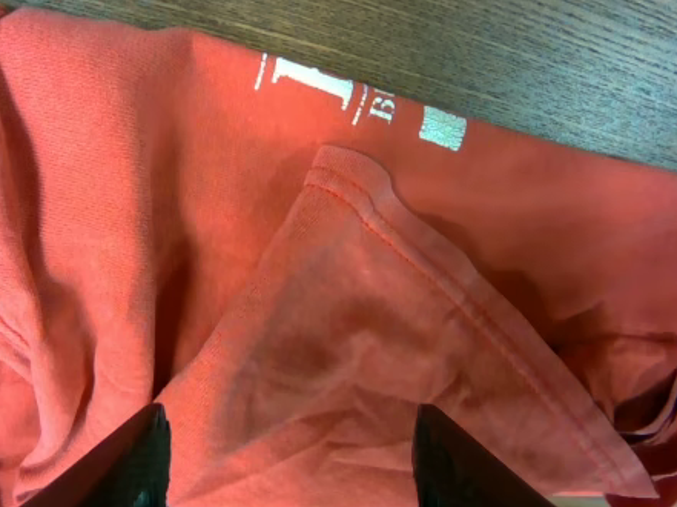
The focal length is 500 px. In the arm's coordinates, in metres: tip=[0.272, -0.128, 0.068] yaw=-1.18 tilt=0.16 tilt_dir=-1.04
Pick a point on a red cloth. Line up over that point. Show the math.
Red cloth: at (221, 235)
Where the gripper would land: (263, 292)
Error right in the picture ≈ -0.011 m
Error up in the picture ≈ 0.012 m
Picture right, in the arm's axes = (cos(yaw), sin(yaw)) = (cos(-1.18), sin(-1.18)) = (0.381, -0.925)
Picture up, in the arm's axes = (-sin(yaw), cos(yaw)) = (0.925, 0.381)
Move = error right × picture right + error up × picture up = -0.011 × (0.381, -0.925) + 0.012 × (0.925, 0.381) = (0.007, 0.015) m
New position = tip + move = (0.272, -0.128) + (0.007, 0.015) = (0.279, -0.113) m
Length of the move = √(0.007² + 0.015²) = 0.017 m
Already lined up (within 0.02 m)? 0.017 < 0.02, so yes
